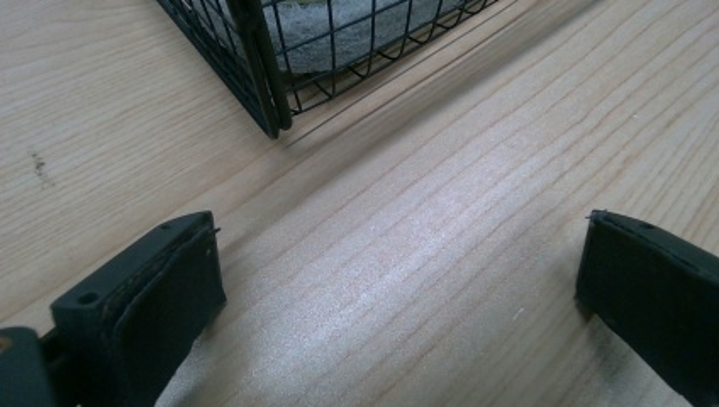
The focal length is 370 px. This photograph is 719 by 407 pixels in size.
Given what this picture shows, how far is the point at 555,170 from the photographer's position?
0.113 meters

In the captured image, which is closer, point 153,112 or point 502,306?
point 502,306

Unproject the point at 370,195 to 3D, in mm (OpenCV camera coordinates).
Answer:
(3, -2, 110)

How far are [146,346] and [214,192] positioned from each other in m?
0.057

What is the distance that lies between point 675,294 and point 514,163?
0.059 meters

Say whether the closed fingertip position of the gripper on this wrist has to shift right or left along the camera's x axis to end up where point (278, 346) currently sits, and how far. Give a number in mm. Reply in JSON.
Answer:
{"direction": "left", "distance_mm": 30}

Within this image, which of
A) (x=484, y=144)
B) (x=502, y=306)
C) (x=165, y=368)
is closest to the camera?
(x=165, y=368)

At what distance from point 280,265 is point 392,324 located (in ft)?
0.111

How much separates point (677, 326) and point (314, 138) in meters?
0.099

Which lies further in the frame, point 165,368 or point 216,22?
point 216,22

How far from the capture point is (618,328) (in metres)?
0.078

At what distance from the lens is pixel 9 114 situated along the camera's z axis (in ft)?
0.405

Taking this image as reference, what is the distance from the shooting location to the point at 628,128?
12.1 centimetres

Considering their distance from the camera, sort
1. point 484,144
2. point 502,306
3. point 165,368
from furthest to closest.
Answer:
1. point 484,144
2. point 502,306
3. point 165,368

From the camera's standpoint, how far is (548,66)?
0.133m

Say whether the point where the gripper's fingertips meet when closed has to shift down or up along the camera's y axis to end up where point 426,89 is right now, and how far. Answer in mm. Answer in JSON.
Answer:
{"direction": "up", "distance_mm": 48}

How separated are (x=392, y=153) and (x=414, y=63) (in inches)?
1.59

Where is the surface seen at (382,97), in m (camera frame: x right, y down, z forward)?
(0.008, -0.037, 0.127)

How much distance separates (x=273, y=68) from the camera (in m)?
0.086

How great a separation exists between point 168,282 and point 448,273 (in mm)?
67

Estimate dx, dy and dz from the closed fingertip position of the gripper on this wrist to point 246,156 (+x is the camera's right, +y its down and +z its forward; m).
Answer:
(-0.045, -0.022, 0.003)

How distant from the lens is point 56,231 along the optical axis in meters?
0.105

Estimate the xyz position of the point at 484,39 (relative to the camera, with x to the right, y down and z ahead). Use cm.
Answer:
(4.7, -6.2, 13.9)

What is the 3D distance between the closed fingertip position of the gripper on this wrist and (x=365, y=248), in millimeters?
15

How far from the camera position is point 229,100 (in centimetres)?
12.6

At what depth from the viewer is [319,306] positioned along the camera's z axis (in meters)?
0.096

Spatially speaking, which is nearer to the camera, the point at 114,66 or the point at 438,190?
the point at 438,190
